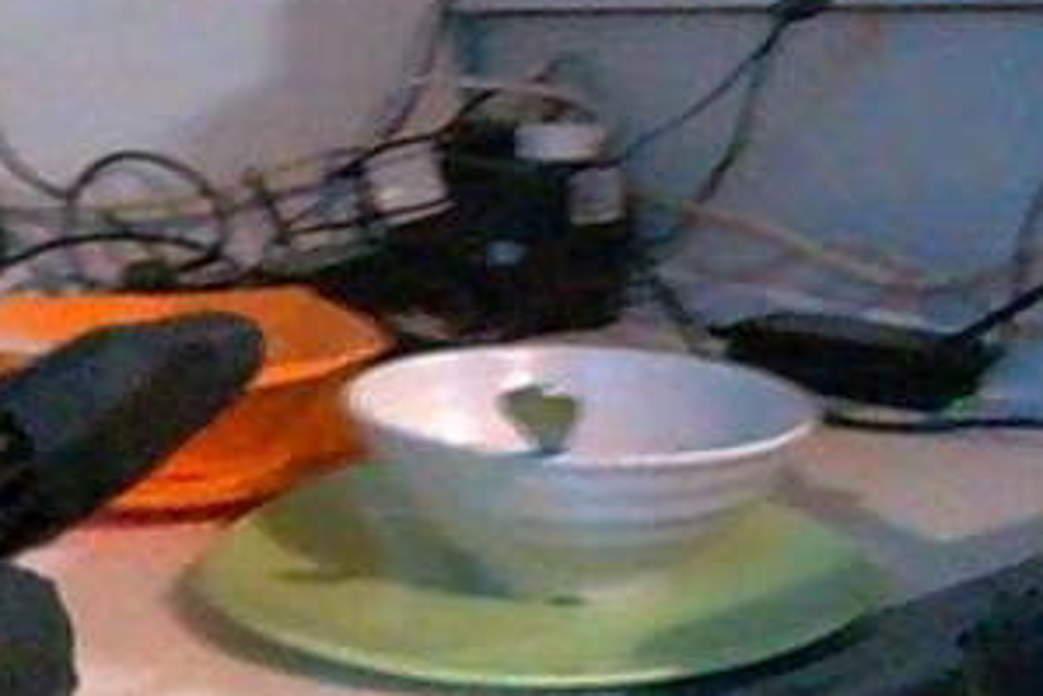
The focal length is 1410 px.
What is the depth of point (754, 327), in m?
0.786
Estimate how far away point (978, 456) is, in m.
0.658
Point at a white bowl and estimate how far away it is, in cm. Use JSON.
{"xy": [628, 470], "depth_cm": 42.5}
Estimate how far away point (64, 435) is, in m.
0.242
